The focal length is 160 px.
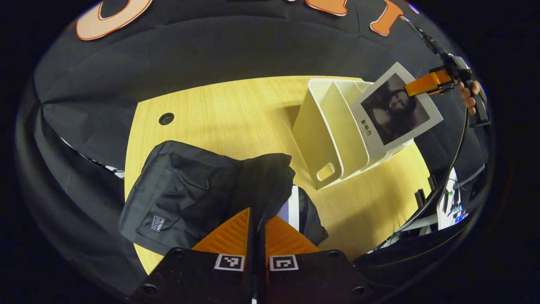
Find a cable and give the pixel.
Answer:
(459,151)

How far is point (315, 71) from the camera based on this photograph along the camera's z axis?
24.62 inches

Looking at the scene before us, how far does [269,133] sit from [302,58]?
38.1 cm

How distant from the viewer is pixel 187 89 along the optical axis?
53.6 cm

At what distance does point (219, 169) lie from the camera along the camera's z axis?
36.7 cm

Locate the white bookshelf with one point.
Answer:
(333, 130)

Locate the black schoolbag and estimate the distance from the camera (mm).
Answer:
[193,196], 325 mm

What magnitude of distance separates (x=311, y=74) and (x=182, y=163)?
664 mm

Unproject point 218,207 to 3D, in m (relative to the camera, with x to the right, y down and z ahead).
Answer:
(-0.114, 0.144, 0.328)

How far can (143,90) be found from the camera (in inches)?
16.66

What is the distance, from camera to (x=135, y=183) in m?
0.281

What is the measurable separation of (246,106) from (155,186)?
0.410 meters

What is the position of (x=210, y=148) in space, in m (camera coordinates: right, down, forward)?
(-0.172, -0.011, 0.441)

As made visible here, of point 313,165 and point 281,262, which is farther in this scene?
point 313,165

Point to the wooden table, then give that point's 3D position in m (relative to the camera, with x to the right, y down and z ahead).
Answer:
(233, 116), at (-0.119, -0.134, 0.508)

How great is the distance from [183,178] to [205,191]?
0.065m

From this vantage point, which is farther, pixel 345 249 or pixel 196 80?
pixel 196 80

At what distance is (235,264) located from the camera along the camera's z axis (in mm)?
61

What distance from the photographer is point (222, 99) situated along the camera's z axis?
21.17 inches

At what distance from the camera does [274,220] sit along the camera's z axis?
4.85 inches
